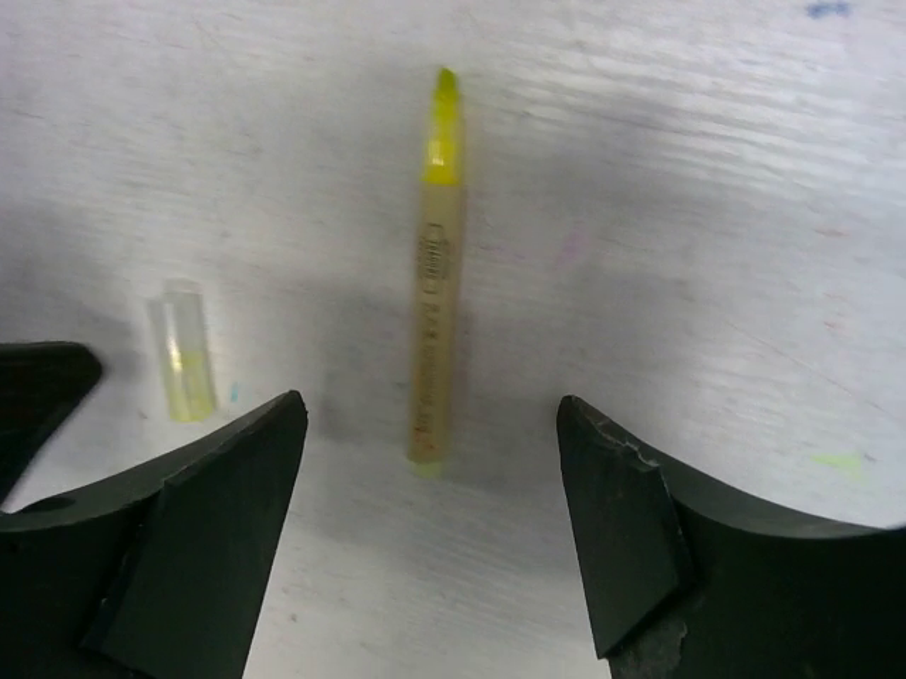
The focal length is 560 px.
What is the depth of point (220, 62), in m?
0.14
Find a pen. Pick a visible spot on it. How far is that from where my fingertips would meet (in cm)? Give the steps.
Where the fingertips would meet: pixel (429, 409), depth ≈ 14.9 cm
Pen: pixel (439, 260), depth ≈ 13.7 cm
Forward = object depth − fingertip depth = 13.7 − 14.9 = -1.2 cm
Right of the fingertips ≈ 0.3 cm
Down from the fingertips ≈ -3.8 cm
Straight-line distance = √(forward² + right² + down²) = √((-1.2)² + 0.3² + (-3.8)²) = 4.0 cm
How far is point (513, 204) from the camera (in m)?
0.14
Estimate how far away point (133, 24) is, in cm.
14.6
